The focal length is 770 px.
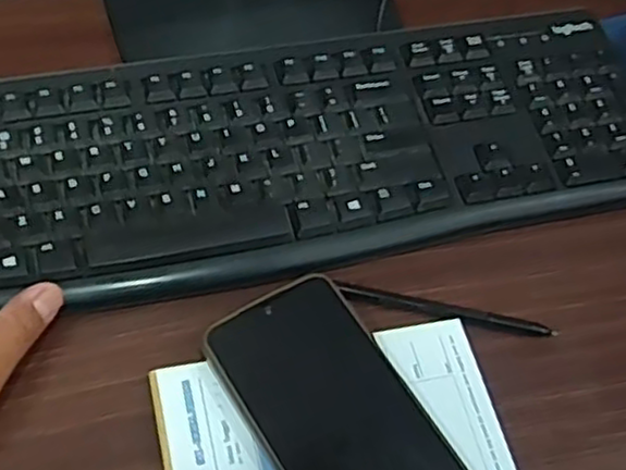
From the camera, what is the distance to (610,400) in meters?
0.416

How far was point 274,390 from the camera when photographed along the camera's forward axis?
1.218ft

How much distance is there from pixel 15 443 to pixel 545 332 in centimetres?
28.2

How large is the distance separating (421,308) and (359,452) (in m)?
0.091

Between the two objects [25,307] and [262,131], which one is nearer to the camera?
[25,307]

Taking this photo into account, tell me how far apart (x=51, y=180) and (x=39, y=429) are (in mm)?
135

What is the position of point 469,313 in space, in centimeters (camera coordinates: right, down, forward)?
(8.4, 4.3, 41.8)

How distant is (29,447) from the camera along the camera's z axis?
35.6 cm

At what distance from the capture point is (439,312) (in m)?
0.419

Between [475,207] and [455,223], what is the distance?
1.6 centimetres

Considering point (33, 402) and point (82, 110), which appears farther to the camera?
point (82, 110)

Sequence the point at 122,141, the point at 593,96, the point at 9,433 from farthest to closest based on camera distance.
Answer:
the point at 593,96, the point at 122,141, the point at 9,433

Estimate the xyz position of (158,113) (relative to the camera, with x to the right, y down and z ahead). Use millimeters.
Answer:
(-90, -70, 447)

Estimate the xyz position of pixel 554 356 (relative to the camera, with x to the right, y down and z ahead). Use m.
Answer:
(0.130, 0.066, 0.421)

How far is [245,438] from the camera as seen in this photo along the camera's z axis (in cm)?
36.6

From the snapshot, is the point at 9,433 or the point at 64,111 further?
the point at 64,111

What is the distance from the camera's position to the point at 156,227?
0.408 metres

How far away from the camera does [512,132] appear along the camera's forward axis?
47.5 centimetres

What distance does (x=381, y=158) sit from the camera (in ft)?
1.485

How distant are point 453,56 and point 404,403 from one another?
237 mm

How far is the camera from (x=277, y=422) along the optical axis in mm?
365

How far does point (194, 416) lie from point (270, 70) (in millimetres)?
220

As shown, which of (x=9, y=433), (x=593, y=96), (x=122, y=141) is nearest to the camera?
(x=9, y=433)
